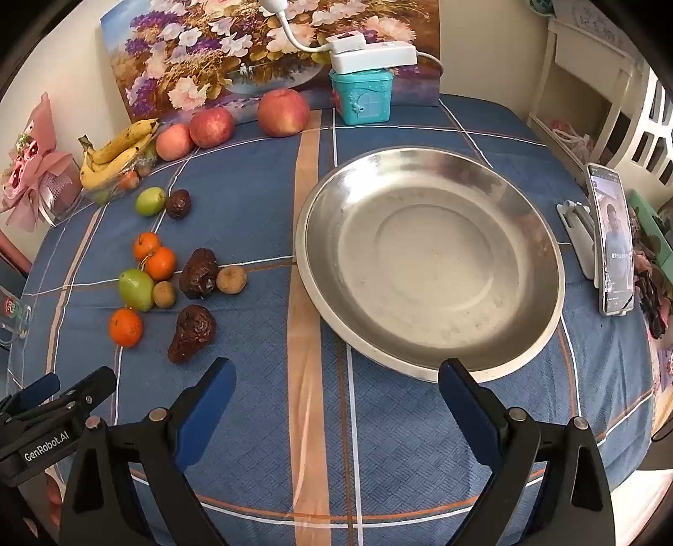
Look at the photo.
By my estimate, pixel (185, 192) is 26 centimetres from the camera.
The image puts pixel (390, 177) at a depth of 24 centimetres.
In terms of distance to the camera, between pixel (474, 335) and pixel (380, 190) the larger belongs to pixel (380, 190).
By my estimate, pixel (275, 221) is 24 centimetres from the camera.
Pixel (163, 127) appears at a camera distance of 33 centimetres.
Pixel (141, 257) has a depth from the camera of 22 centimetres.
The estimated distance from pixel (185, 192) to pixel (275, 221) is 13 centimetres.
